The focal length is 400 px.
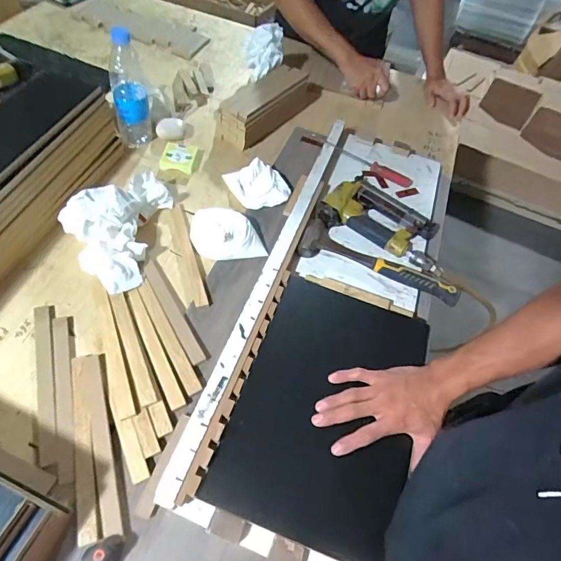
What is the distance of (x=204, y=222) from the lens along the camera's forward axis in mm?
692

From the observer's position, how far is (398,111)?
1.02 metres

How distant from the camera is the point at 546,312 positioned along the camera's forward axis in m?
0.42

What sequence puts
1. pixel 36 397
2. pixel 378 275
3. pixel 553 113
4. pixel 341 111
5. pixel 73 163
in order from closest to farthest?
pixel 36 397 < pixel 378 275 < pixel 73 163 < pixel 341 111 < pixel 553 113

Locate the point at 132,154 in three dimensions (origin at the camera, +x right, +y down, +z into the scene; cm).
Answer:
(-30.2, -25.6, 80.7)

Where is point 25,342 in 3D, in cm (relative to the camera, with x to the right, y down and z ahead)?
(-36.7, 8.9, 57.2)

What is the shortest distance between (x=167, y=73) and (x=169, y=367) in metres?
0.82

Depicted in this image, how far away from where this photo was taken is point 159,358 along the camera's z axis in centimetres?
56.6

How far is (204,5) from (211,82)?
137.8 cm

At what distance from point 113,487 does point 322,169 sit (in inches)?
24.44

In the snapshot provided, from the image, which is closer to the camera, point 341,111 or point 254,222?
point 254,222

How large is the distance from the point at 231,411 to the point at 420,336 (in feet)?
0.97

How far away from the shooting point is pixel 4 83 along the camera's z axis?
87.6cm

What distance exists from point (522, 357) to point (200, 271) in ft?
1.55

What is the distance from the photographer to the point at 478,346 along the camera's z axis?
0.47m

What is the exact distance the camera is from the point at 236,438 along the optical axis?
1.618 ft

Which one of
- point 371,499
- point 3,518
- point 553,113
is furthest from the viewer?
point 553,113

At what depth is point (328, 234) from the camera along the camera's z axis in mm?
712

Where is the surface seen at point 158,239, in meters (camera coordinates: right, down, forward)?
(-0.217, -0.073, 0.706)

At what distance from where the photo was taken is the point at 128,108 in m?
0.77

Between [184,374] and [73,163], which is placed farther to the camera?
[73,163]

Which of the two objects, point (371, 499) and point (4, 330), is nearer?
point (371, 499)

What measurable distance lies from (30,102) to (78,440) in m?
0.70
